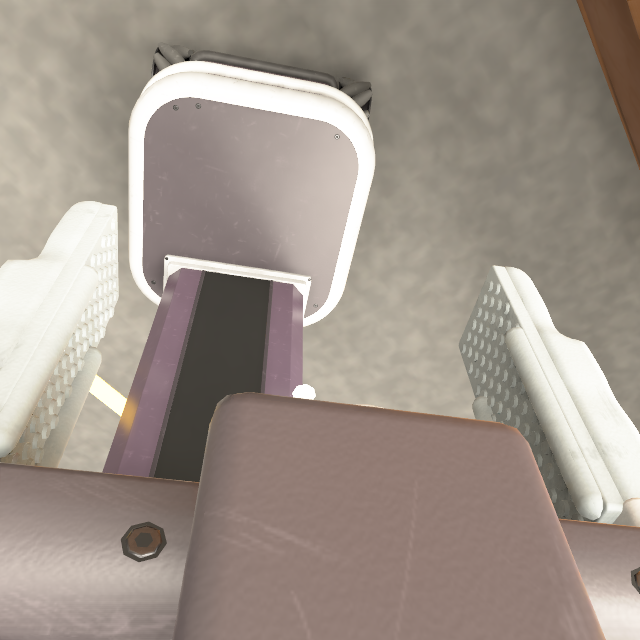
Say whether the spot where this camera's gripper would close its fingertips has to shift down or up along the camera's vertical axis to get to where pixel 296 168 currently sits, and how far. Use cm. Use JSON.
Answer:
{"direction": "up", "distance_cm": 23.7}

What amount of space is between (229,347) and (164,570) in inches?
33.68

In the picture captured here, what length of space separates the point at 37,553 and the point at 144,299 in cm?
141.5

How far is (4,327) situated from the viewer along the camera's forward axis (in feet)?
0.33

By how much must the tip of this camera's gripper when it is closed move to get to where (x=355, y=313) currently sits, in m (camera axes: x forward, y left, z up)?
(1.298, -0.091, 0.006)

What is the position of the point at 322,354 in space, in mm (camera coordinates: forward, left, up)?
(1533, -6, -89)

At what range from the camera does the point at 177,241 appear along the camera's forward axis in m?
1.05

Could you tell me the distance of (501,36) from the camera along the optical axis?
3.558 feet

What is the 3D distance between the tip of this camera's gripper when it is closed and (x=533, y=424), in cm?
6.8

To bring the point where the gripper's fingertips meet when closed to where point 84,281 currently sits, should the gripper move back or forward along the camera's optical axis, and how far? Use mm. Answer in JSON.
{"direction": "back", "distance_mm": 40}

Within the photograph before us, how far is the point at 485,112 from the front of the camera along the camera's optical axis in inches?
45.94

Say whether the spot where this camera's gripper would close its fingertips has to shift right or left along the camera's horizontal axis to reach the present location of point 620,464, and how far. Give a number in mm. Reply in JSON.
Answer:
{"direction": "right", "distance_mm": 56}

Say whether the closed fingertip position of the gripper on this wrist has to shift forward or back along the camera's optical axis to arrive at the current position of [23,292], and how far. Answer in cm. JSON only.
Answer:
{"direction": "back", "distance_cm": 4.8}

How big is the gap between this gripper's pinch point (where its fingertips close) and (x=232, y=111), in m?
0.83

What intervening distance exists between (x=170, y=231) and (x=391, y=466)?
1033mm

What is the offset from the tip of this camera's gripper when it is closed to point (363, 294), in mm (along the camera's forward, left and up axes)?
(1265, -109, 51)

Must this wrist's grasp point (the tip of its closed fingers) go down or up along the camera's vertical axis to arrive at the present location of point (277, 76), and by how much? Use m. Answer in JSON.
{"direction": "up", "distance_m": 0.384}

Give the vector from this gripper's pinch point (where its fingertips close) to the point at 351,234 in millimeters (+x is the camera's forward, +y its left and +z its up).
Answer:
(891, -60, 140)

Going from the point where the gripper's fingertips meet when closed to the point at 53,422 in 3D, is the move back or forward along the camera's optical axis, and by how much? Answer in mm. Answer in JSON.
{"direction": "back", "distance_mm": 44}

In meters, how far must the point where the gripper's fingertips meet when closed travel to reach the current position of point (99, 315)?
0.05
